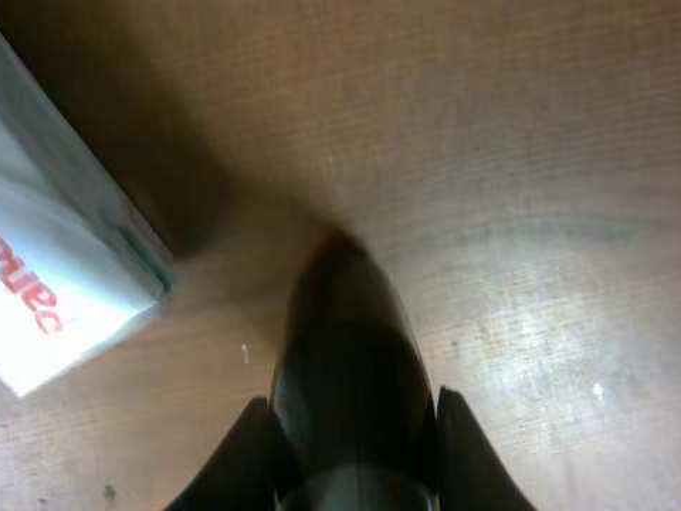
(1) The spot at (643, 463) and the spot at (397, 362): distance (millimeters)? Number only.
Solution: 163
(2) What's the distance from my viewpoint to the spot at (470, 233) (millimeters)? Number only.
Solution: 147
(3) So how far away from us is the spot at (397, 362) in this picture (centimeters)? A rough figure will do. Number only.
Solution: 9
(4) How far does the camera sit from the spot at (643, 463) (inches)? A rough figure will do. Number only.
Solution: 7
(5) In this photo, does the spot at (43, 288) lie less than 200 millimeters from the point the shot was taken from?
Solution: yes
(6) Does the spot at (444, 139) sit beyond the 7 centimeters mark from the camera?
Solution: yes
